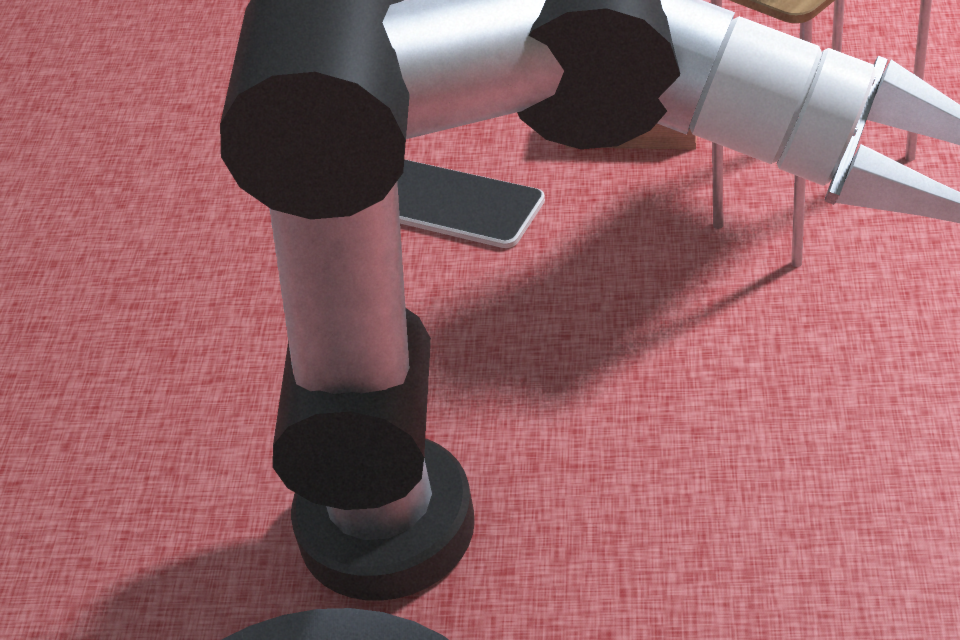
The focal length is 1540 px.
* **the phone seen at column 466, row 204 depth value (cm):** 124.2
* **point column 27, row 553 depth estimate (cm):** 104.8
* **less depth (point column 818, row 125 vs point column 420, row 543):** point column 818, row 125
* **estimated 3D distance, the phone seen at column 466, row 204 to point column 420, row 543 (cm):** 36.0
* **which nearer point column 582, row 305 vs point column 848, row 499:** point column 848, row 499
